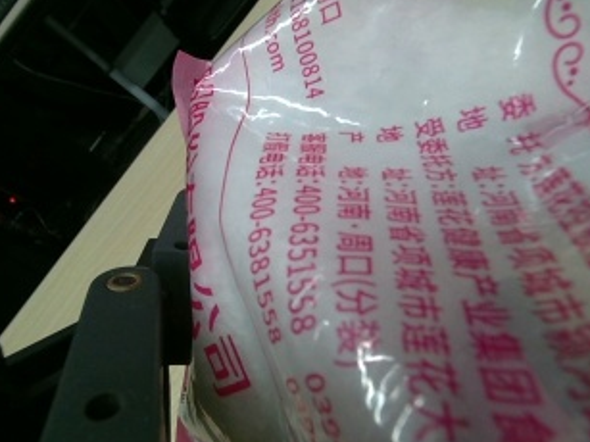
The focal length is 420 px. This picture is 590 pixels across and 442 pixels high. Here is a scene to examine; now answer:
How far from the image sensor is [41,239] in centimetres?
159.4

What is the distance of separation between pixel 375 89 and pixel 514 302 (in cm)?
5.7

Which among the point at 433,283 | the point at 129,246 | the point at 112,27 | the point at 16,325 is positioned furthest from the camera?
the point at 112,27

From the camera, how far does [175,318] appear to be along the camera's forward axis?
8.4cm

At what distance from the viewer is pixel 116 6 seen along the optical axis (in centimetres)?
140.1

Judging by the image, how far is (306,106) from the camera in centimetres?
10.2

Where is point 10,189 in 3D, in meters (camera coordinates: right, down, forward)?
(-1.192, -0.133, 1.640)

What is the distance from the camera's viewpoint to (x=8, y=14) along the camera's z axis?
3.172ft

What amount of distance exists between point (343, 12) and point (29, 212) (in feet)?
6.32

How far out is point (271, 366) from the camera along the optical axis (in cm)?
7.0

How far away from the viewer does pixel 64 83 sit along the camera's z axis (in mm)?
1559

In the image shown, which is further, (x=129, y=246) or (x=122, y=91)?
(x=122, y=91)

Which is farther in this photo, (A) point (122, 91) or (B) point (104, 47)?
(A) point (122, 91)

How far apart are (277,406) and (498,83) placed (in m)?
0.08

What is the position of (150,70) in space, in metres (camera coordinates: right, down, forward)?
(-0.553, -0.579, 1.549)

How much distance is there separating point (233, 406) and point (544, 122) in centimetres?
8.2

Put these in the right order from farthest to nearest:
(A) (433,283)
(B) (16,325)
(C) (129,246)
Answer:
(B) (16,325) → (C) (129,246) → (A) (433,283)

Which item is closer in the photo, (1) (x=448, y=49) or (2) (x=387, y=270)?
(2) (x=387, y=270)

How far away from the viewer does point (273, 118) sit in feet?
0.33

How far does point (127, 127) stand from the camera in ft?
6.25

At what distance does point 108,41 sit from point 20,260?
0.82m

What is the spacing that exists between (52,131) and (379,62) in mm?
1540

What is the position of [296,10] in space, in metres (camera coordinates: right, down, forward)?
(0.000, -0.053, 0.105)
